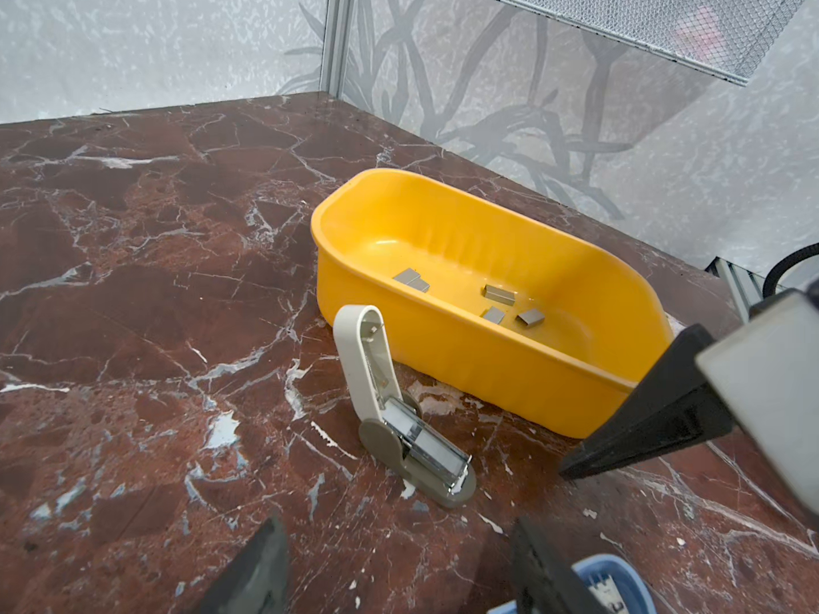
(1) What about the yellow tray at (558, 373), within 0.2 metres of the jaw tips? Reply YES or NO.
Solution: YES
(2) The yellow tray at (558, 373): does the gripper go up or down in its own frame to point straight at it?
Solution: down
